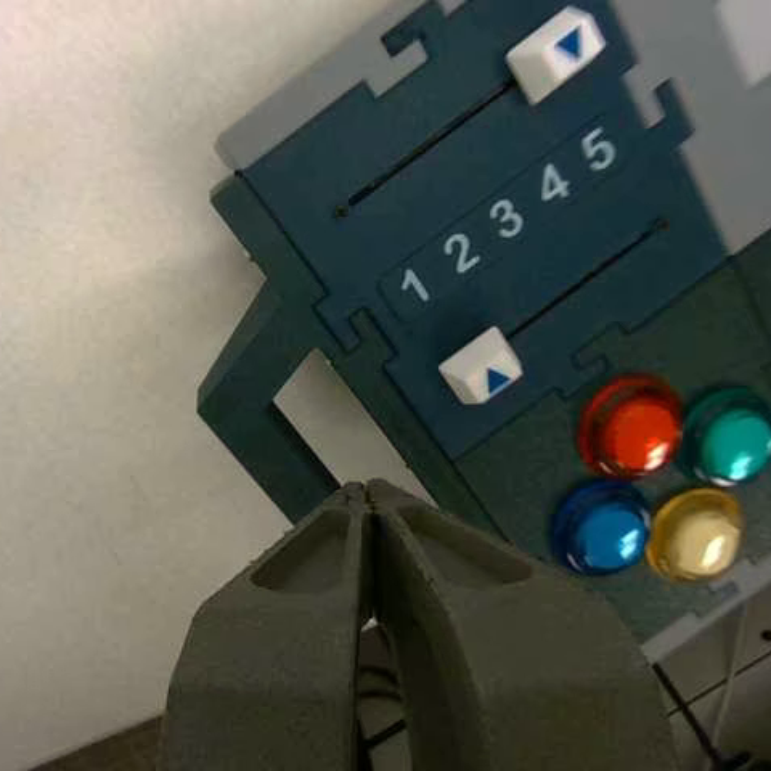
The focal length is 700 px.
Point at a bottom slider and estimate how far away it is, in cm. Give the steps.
Pixel: (479, 367)
Edge pixels: (451, 391), (511, 348)
Size in pixels = √((511 − 451)² + (391 − 348)²) = 74 px
Physical size ≈ 2.0 cm
Distance from the camera = focal length × physical size / size in pixels = 700 × 2.0 / 74 = 18.9 cm
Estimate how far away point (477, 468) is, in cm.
20.6
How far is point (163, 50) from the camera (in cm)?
23.8
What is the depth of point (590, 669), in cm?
7.1
